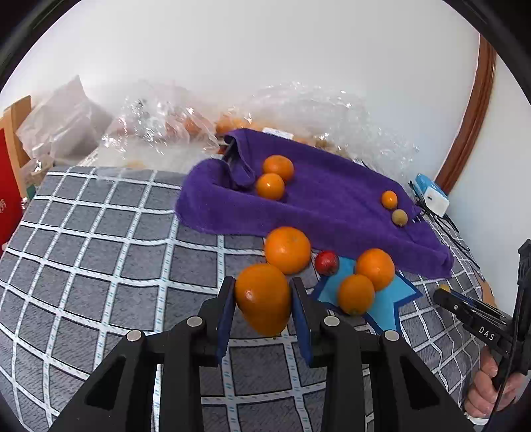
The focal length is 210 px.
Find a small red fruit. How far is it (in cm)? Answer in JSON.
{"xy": [327, 261], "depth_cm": 16.6}
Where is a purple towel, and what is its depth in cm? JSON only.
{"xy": [331, 200], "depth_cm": 26.6}
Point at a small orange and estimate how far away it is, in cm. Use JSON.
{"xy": [356, 290], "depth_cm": 14.1}
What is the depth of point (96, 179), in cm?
17.2
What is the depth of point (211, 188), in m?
0.161
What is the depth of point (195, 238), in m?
0.169
